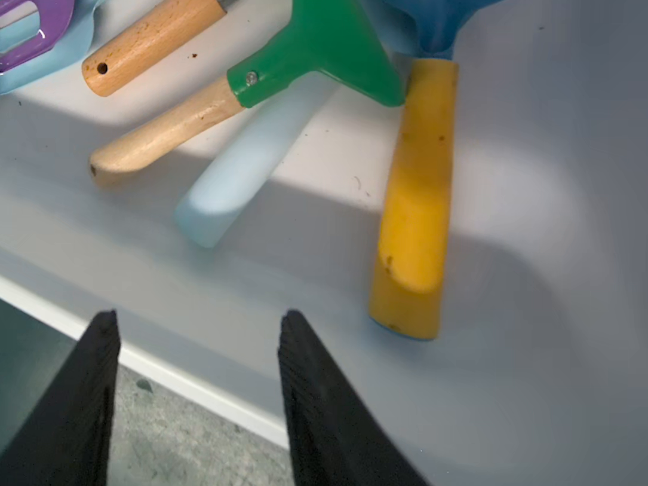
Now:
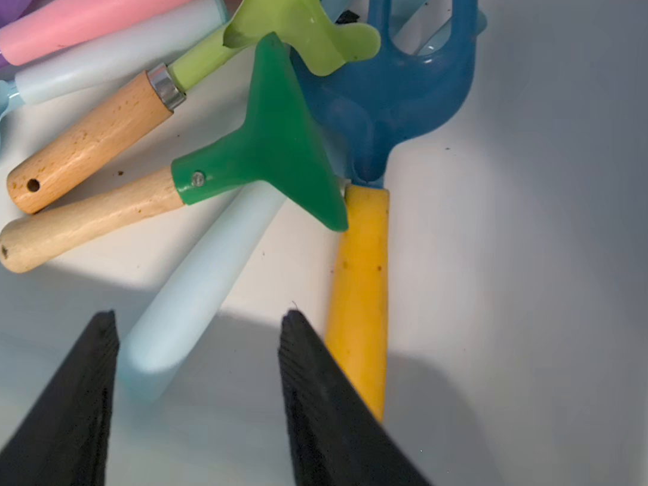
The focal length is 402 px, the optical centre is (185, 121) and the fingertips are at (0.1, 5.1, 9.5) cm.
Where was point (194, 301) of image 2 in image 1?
[248, 162]
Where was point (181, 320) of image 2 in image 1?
[234, 177]
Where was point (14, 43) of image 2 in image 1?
out of view
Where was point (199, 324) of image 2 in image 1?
[253, 186]
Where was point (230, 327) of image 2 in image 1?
[284, 196]
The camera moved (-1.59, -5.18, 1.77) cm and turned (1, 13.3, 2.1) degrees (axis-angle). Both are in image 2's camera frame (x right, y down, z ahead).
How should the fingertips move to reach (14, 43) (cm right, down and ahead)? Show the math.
Match in image 1: out of view, so can't triangulate
Depth by eye: about 17.9 cm
Right of the camera: about -7.6 cm
Down from the camera: about -3.3 cm
Offset = (right, down, depth) - fingertips = (-7.6, -3.3, 17.9) - (0.1, 5.1, 9.5) = (-7.7, -8.4, 8.4) cm
Between the fingers? no
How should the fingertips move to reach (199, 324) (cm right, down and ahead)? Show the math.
Match in image 1: (253, 186)
Lens distortion: small
Corrected for the turn = (253, 186) rotated by (-1, -13.3, -2.1) degrees = (162, 192)
Shift in y = 192 - 324 = -132 px
Pixels from centre = 192 - 121 = 71 px
Depth = (focal length * move down - pixels from centre * move ahead) / shift = (402 * (-5.18) - 71 * 1.77) / (-132) = (-2082.36 - 125.67) / (-132) = -2208.03 / (-132) = 16.7 cm
Right of the camera: about 0.6 cm
Down from the camera: about 7.9 cm
Offset = (right, down, depth) - fingertips = (0.6, 7.9, 16.7) - (0.1, 5.1, 9.5) = (0.5, 2.8, 7.2) cm
Between the fingers? no
